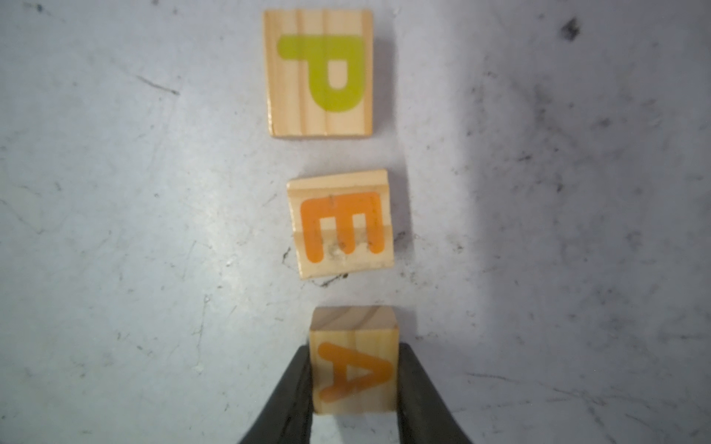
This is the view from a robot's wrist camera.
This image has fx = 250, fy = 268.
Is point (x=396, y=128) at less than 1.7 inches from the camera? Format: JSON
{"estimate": false}

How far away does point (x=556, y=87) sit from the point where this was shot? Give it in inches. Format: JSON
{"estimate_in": 3.3}

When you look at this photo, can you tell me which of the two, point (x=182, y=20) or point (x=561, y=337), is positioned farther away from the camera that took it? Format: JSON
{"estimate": "point (x=561, y=337)"}

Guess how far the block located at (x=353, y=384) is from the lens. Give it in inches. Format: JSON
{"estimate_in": 3.3}

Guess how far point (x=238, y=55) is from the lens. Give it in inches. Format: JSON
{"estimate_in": 3.1}

